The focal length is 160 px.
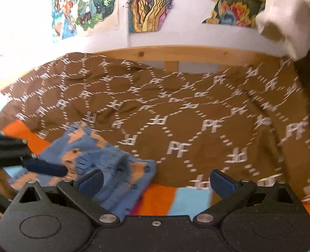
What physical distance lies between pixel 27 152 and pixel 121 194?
5.18 inches

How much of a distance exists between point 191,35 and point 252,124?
0.423 metres

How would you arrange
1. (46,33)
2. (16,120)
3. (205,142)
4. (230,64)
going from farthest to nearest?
1. (46,33)
2. (230,64)
3. (16,120)
4. (205,142)

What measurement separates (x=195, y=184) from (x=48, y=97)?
445 mm

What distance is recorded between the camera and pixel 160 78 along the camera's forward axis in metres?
0.497

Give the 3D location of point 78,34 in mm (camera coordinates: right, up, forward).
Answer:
(-389, 467, 679)

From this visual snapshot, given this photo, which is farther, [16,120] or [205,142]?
[16,120]

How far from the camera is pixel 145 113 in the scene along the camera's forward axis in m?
0.347

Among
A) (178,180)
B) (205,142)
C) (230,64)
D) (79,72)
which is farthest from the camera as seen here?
(79,72)

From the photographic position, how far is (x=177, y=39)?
54.2 cm

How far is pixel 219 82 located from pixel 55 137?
0.444 metres

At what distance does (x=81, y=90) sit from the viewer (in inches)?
17.23

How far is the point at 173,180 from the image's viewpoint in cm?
23.2

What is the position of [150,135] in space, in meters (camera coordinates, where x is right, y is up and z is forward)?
(-0.007, -0.017, 0.294)

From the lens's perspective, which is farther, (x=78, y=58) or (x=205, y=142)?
(x=78, y=58)

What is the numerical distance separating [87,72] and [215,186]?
52.8cm

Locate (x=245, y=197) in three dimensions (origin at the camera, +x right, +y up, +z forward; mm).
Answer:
(46, -36, 69)

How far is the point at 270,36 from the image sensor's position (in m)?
0.272

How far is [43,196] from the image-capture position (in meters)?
0.061

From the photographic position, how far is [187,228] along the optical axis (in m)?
0.050

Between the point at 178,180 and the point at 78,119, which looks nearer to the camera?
the point at 178,180

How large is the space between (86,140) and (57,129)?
15.3cm

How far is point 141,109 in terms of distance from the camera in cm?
37.8
